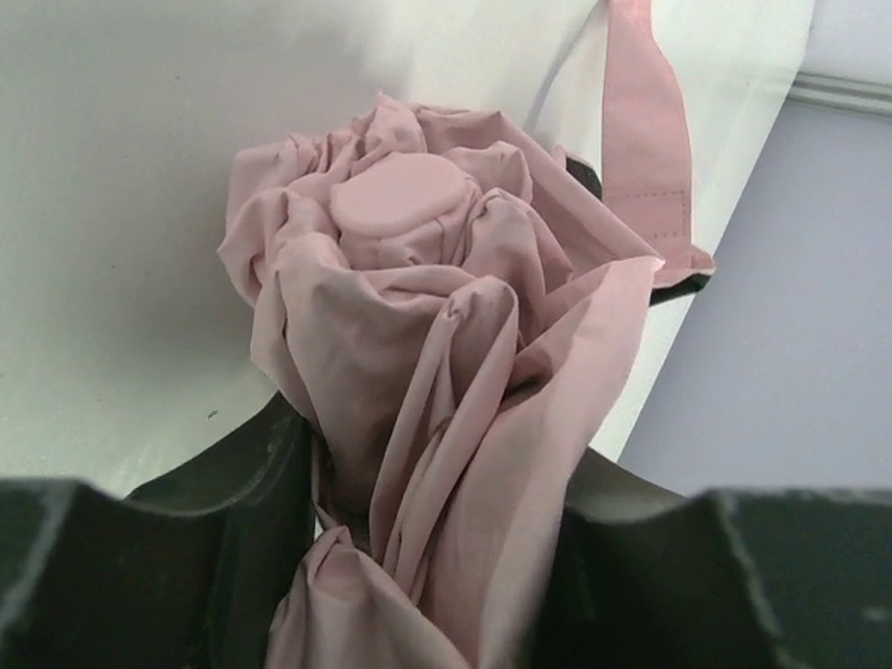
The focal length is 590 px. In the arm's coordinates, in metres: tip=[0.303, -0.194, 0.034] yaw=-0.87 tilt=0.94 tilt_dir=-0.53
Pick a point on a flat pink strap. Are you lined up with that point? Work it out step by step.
Flat pink strap: at (643, 110)
Spot straight below the gripper: (325, 334)
Gap right in the image ≈ 0.138 m
Gap up in the image ≈ 0.034 m
Image right, in the arm's axes = (cos(yaw), sin(yaw)) = (cos(-0.87), sin(-0.87)) = (0.645, -0.764)
Image up, in the arm's axes = (-sin(yaw), cos(yaw)) = (0.764, 0.645)
Move = gap right · image right + gap up · image up = 0.138 · (0.645, -0.764) + 0.034 · (0.764, 0.645) = (0.115, -0.084) m
Target = tip + move = (0.303, -0.194) + (0.115, -0.084) = (0.418, -0.278) m
Distance to move = √(0.115² + (-0.084)²) = 0.142 m
Lined up (within 0.02 m)? 0.142 ≥ 0.02, so no
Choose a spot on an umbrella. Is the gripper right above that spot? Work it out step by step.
Umbrella: at (409, 322)
Spot straight below the gripper: (325, 334)
Gap right in the image ≈ -0.031 m (measured parallel to the ground, though from here the point appears right of the landing spot)
Gap up in the image ≈ 0.047 m
Image right, in the arm's axes = (cos(yaw), sin(yaw)) = (cos(-0.87), sin(-0.87)) = (0.645, -0.764)
Image up, in the arm's axes = (-sin(yaw), cos(yaw)) = (0.764, 0.645)
Move = gap right · image right + gap up · image up = -0.031 · (0.645, -0.764) + 0.047 · (0.764, 0.645) = (0.016, 0.054) m
Target = tip + move = (0.303, -0.194) + (0.016, 0.054) = (0.319, -0.140) m
Distance to move = √(0.016² + 0.054²) = 0.056 m
Lined up (within 0.02 m)? 0.056 ≥ 0.02, so no
